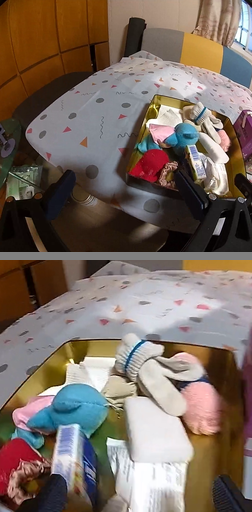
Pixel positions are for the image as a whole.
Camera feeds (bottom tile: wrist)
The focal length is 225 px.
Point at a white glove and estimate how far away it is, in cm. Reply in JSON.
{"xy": [155, 375], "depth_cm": 26.7}
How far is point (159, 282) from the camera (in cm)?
60.3
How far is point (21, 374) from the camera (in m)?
0.400
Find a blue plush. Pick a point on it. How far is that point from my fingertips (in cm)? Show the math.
Where the fingertips would meet: pixel (140, 475), depth: about 12.9 cm
Blue plush: pixel (71, 411), depth: about 21.9 cm
Forward = object depth - fingertip depth = 21.9 - 12.9 = 9.0 cm
Right of the fingertips: about -6.9 cm
Down from the fingertips: about -3.9 cm
Total distance = sqrt(forward^2 + right^2 + down^2) = sqrt(9.0^2 + (-6.9)^2 + (-3.9)^2) = 12.0 cm
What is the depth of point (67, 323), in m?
0.507
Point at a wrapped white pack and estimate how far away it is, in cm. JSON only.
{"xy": [151, 495], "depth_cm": 17.7}
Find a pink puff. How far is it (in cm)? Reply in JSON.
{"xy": [203, 407], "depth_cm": 23.8}
